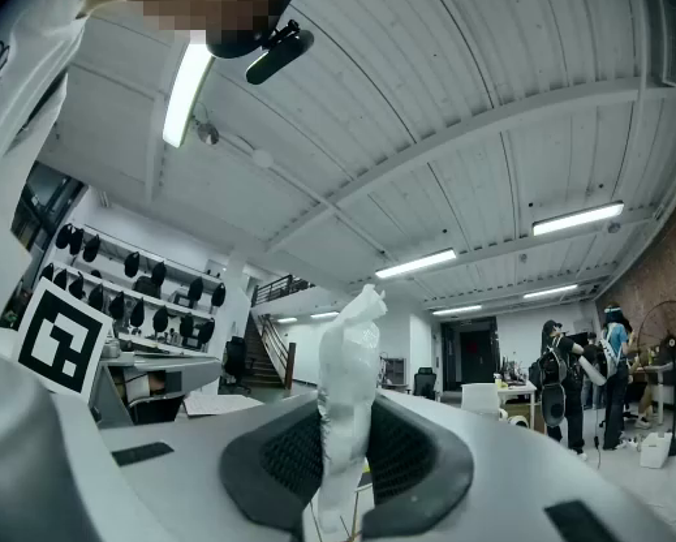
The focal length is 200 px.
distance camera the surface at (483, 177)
164.3 centimeters.
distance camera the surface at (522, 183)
152.9 centimeters.
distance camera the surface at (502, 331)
437.0 centimeters.
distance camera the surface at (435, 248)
284.1 centimeters.
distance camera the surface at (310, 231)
285.4 centimeters.
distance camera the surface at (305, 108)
138.2 centimeters.
